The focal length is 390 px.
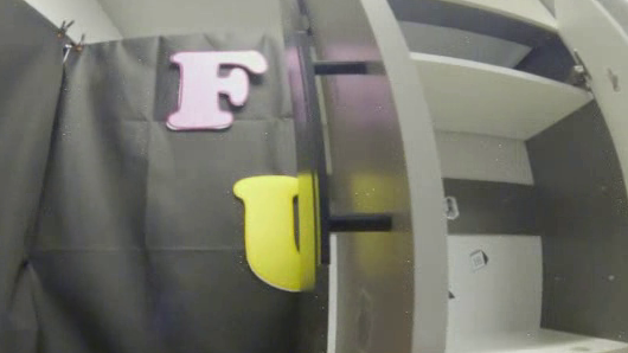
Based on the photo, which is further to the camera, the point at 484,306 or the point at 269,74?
the point at 269,74

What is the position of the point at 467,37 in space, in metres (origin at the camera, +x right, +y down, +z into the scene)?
(0.328, -0.332, 0.679)

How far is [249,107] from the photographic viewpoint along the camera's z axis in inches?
42.47

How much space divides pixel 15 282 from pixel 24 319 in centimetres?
11.1

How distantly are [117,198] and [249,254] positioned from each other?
379 millimetres

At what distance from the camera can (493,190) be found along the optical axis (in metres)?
0.772

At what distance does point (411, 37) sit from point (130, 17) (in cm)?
253.1

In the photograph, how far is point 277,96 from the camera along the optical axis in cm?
111.2

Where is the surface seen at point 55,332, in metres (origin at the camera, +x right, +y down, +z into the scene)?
(-0.625, 0.415, 0.689)

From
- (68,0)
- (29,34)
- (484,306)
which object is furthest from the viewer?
(68,0)

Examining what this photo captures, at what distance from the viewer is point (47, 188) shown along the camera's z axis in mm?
829

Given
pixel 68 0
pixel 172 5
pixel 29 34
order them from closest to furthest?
pixel 29 34 < pixel 68 0 < pixel 172 5

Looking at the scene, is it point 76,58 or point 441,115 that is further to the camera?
point 76,58

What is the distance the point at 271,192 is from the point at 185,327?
0.427 metres

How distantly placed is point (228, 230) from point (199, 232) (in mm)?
70

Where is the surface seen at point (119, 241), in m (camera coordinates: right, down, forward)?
(-0.474, 0.168, 0.824)

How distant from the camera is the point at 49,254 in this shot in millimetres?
759

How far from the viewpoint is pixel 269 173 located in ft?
3.229

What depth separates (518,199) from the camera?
776 millimetres

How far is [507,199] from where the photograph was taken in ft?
2.529

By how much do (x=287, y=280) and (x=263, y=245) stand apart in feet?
0.351

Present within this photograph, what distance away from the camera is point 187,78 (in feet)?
3.589

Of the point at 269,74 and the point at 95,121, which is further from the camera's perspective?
the point at 269,74
